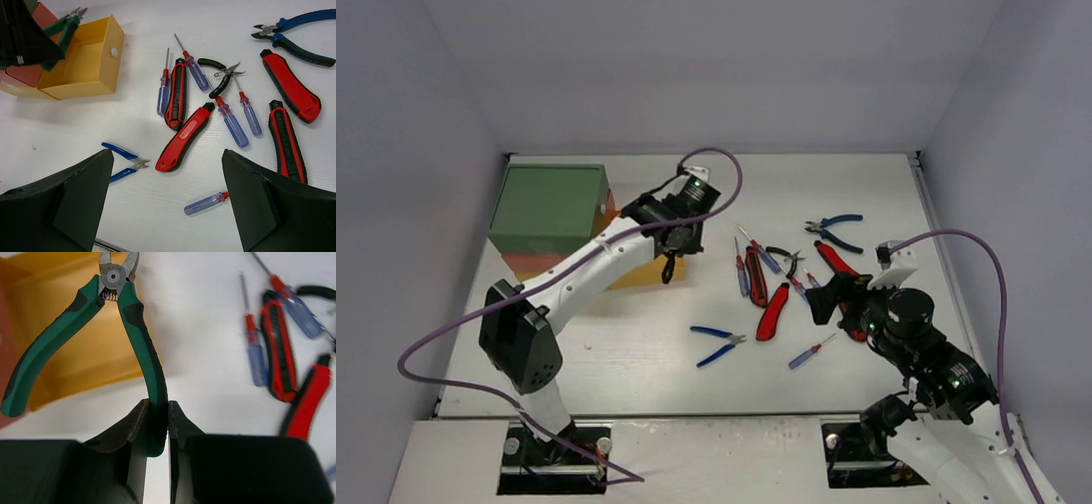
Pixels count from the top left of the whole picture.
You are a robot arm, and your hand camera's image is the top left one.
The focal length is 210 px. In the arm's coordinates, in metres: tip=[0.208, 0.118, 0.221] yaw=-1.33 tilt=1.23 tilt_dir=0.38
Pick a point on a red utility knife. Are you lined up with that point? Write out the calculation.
Red utility knife: at (185, 137)
Spot straight below the gripper: (214, 180)
Gap right in the image ≈ -0.042 m
Gap up in the image ≈ 0.073 m
Image right, in the arm's axes = (cos(yaw), sin(yaw)) = (cos(-1.33), sin(-1.33)) = (0.238, -0.971)
Image up, in the arm's axes = (-sin(yaw), cos(yaw)) = (0.971, 0.238)
Move = gap right · image right + gap up · image up = -0.042 · (0.238, -0.971) + 0.073 · (0.971, 0.238) = (0.061, 0.058) m
Goal = tip + move = (0.208, 0.118) + (0.061, 0.058) = (0.269, 0.176) m
Distance to move = √(0.061² + 0.058²) = 0.084 m
Lined up (within 0.02 m)? 0.084 ≥ 0.02, so no
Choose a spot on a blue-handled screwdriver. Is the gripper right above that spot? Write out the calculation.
Blue-handled screwdriver: at (207, 202)
Spot straight below the gripper: (214, 180)
Gap right in the image ≈ -0.011 m
Gap up in the image ≈ -0.034 m
Image right, in the arm's axes = (cos(yaw), sin(yaw)) = (cos(-1.33), sin(-1.33)) = (0.238, -0.971)
Image up, in the arm's axes = (-sin(yaw), cos(yaw)) = (0.971, 0.238)
Move = gap right · image right + gap up · image up = -0.011 · (0.238, -0.971) + (-0.034) · (0.971, 0.238) = (-0.036, 0.003) m
Goal = tip + move = (0.208, 0.118) + (-0.036, 0.003) = (0.172, 0.121) m
Distance to move = √((-0.036)² + 0.003²) = 0.036 m
Lined up (within 0.02 m)? 0.036 ≥ 0.02, so no
